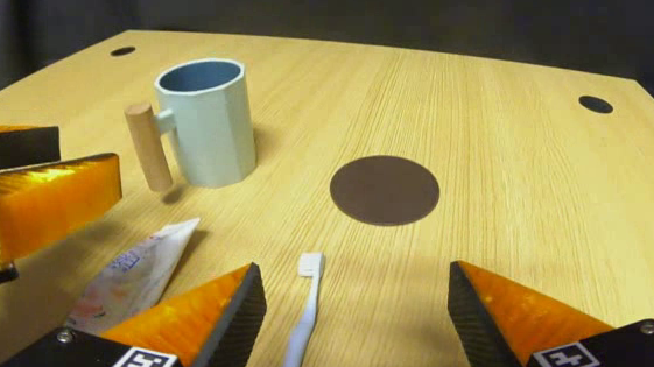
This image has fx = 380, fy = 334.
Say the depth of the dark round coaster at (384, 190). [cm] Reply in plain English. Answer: Measured from the camera, the dark round coaster at (384, 190) is 28.6 cm away.
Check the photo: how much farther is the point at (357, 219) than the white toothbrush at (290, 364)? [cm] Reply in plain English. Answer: With the white toothbrush at (290, 364) set to zero depth, the point at (357, 219) sits at 8.9 cm.
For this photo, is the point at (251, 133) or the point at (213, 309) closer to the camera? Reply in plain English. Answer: Between the point at (251, 133) and the point at (213, 309), the one closer to the camera is the point at (213, 309).
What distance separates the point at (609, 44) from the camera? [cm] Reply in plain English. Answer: From the viewpoint of this photo, the point at (609, 44) is 42.2 cm away.
